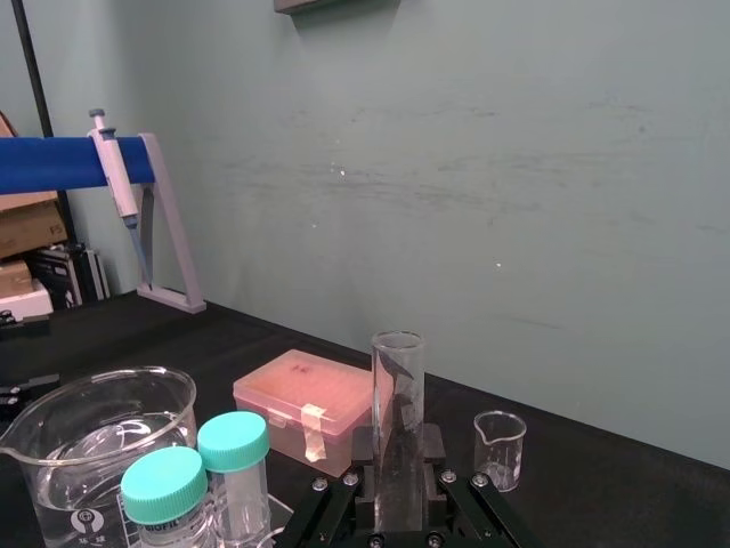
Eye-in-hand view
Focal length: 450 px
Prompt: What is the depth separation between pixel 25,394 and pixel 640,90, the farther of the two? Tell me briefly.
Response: 24 centimeters more distance.

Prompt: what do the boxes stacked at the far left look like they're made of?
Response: Cardboard

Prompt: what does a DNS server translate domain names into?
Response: IP addresses

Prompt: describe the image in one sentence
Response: A black gripper holds a clear cylinder over a black-covered bench with beakers, two teal-capped containers, a pink box and a pipette hanging on a stand.

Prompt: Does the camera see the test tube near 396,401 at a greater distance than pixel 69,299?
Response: no

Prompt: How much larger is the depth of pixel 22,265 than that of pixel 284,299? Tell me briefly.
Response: About 43 centimeters.

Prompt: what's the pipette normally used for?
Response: Transferring small measured volumes of liquid

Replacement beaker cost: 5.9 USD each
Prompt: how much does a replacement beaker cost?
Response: A replacement beaker costs 5.9 USD.

